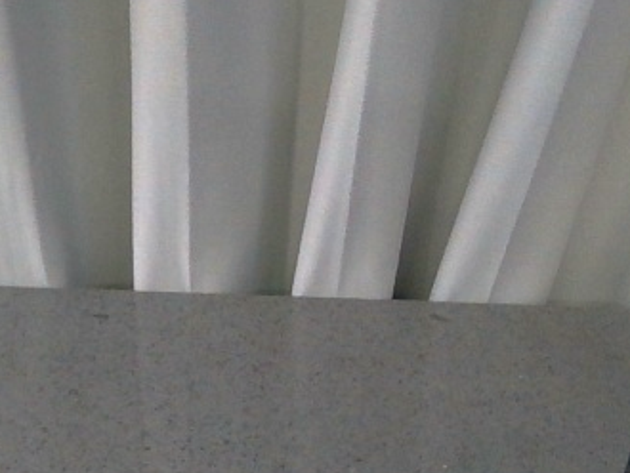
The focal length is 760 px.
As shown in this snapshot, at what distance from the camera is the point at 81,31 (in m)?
0.556

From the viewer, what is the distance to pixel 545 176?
24.18 inches

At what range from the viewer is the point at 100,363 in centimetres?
55.1

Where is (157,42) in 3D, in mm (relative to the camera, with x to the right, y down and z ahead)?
(-109, -133, 525)

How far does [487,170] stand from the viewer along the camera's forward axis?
600 mm

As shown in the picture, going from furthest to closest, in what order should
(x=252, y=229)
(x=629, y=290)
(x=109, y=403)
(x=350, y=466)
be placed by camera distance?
(x=629, y=290) > (x=252, y=229) > (x=109, y=403) > (x=350, y=466)

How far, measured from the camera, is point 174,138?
0.564 m

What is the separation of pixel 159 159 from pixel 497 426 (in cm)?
30.9

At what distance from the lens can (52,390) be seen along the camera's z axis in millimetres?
519

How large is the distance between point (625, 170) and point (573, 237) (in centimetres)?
6.6

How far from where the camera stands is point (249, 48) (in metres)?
0.553

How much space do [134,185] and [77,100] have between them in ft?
0.258

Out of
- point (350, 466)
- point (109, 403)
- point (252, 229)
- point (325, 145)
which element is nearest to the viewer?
point (350, 466)

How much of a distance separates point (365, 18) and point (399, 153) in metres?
0.110

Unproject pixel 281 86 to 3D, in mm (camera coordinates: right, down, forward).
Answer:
(-26, -111, 580)

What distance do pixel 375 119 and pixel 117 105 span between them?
19.7cm

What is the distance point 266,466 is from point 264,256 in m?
0.224

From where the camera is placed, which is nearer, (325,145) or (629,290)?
(325,145)

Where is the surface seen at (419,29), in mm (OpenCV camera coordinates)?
(69, -140, 539)

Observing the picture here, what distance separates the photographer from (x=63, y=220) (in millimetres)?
620

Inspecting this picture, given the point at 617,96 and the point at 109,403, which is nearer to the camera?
the point at 109,403

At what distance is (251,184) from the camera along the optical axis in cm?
61.1

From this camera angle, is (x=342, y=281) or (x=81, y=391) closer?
(x=81, y=391)
